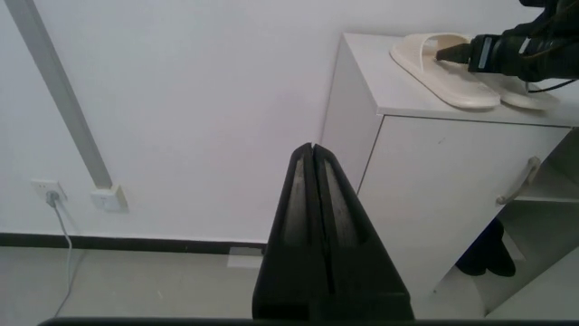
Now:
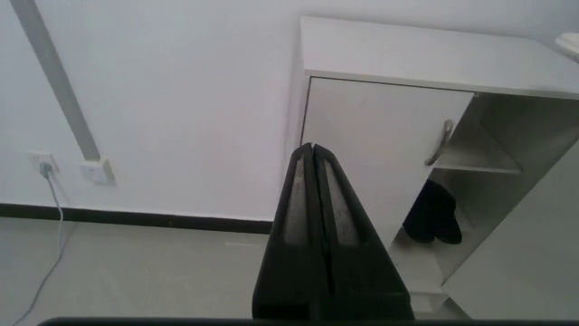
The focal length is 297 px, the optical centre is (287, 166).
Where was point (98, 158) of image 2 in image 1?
[110, 186]
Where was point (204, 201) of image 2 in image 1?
[224, 226]
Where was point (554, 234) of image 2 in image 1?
out of view
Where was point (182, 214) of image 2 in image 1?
[199, 239]
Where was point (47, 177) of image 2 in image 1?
[54, 205]
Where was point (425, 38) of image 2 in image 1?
hidden
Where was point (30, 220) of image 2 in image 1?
[35, 249]
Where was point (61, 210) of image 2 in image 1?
[69, 238]
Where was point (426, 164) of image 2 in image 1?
[498, 202]
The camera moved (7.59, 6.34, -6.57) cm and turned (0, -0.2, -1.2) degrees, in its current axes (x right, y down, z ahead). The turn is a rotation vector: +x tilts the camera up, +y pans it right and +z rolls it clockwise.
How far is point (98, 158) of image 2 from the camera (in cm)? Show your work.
Match in image 1: (110, 186)
Lens distortion: small
Corrected for the turn = (110, 186) rotated by (0, 0.2, 1.2) degrees = (111, 182)
Disparity in y = 182 - 158 = 24 px
Pixels from centre = 182 - 166 = 16 px
Depth = (focal length × move down - pixels from centre × move ahead) / disparity = (297 × 6.34 - 16 × (-6.57)) / 24 = (1882.98 - (-105.12)) / 24 = 1988.1 / 24 = 82.8 cm
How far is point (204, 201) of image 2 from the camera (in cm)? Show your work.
Match in image 1: (224, 226)
Lens distortion: small
Corrected for the turn = (224, 226) rotated by (0, 0.2, 1.2) degrees = (224, 225)
Disparity in y = 225 - 201 = 24 px
Pixels from centre = 225 - 166 = 59 px
Depth = (focal length × move down - pixels from centre × move ahead) / disparity = (297 × 6.34 - 59 × (-6.57)) / 24 = (1882.98 - (-387.63)) / 24 = 2270.61 / 24 = 94.6 cm
